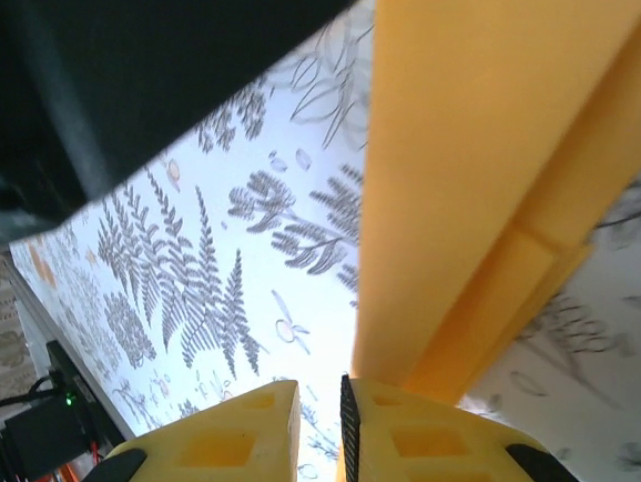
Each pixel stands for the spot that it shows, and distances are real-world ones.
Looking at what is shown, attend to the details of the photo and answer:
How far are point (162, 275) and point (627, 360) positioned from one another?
0.179 meters

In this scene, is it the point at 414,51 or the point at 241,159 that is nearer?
the point at 414,51

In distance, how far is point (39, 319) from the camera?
0.515 m

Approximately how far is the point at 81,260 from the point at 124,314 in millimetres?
67

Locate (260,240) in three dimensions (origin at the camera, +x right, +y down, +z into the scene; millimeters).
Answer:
(-19, 0, 135)

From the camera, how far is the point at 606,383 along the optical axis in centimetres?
7.4

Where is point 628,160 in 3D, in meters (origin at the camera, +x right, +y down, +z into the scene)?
(0.045, -0.012, 0.062)

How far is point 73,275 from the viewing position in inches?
12.90

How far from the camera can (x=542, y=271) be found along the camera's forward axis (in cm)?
7.5

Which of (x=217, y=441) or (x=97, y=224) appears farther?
(x=97, y=224)

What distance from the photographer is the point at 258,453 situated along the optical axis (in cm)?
6.3

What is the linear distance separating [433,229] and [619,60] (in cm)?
4.0

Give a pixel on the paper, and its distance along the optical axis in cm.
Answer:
(282,244), 12.7 cm

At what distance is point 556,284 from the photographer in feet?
0.244

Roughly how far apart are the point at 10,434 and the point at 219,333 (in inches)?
13.03

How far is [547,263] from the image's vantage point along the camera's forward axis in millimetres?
74

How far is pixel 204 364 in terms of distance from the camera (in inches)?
7.72

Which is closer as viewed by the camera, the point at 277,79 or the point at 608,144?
the point at 608,144
